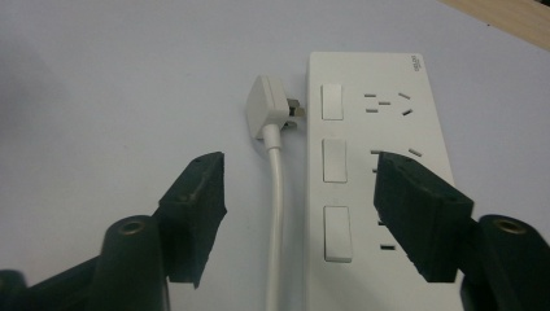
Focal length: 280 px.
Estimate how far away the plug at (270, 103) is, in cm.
18.8
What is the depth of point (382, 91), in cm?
19.5
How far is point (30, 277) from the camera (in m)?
0.172
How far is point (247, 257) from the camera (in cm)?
17.3
